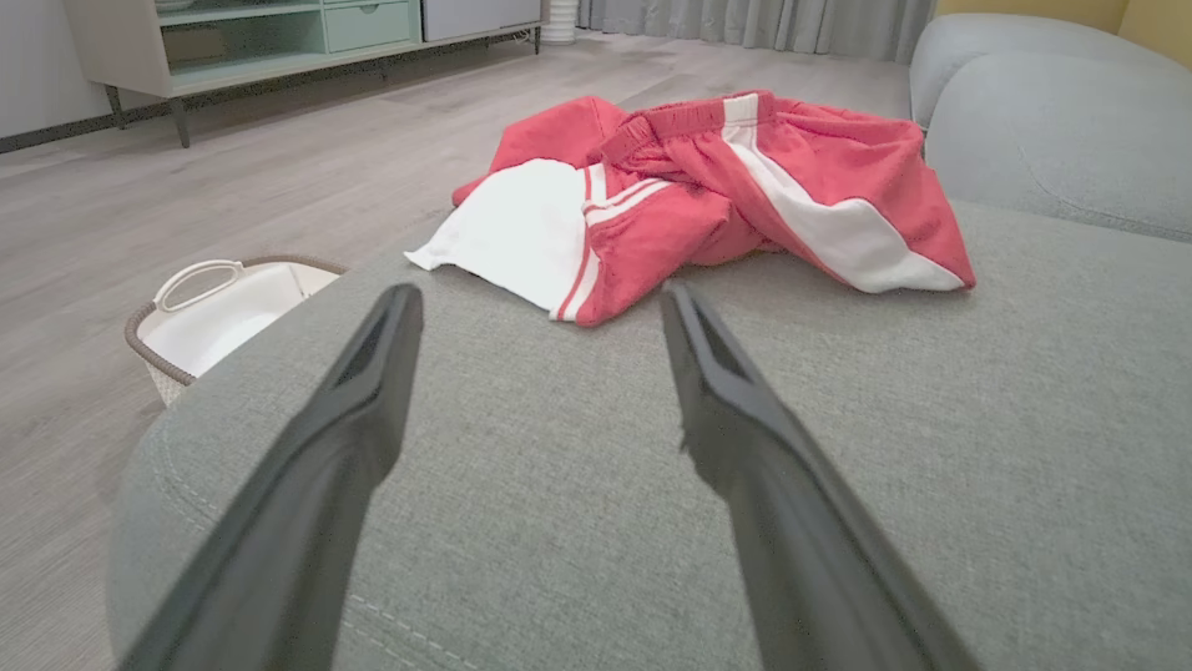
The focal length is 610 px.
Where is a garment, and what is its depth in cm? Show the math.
Pixel: (619, 196)
Edges: (441, 225), (935, 177)
Span in the image = sqrt((935 - 441)^2 + (225 - 177)^2) = 496 px
Real span ≈ 28.3 cm
Depth = focal length * real span / span in the image = 610 * 28.3 / 496 = 34.8 cm
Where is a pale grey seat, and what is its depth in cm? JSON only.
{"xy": [1067, 417], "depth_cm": 23.6}
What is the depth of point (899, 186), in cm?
30.7
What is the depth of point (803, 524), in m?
0.06
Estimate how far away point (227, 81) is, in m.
1.69
